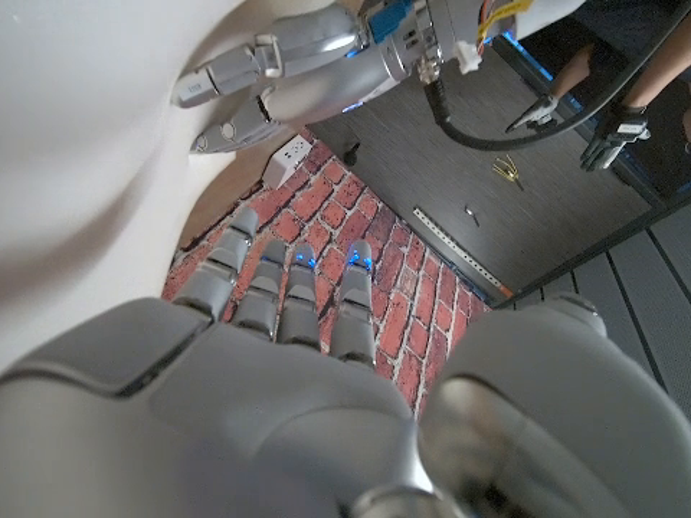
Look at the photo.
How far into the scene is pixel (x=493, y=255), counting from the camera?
Around 217 centimeters

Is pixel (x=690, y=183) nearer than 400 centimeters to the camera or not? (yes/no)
Yes

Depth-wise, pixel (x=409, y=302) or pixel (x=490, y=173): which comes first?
Pixel (x=409, y=302)

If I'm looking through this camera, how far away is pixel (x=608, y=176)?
Around 177 centimeters

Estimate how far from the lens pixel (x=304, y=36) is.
Around 24 centimeters

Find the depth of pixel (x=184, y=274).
Around 54 centimeters

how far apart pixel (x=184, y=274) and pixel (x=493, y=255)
Around 205 centimeters

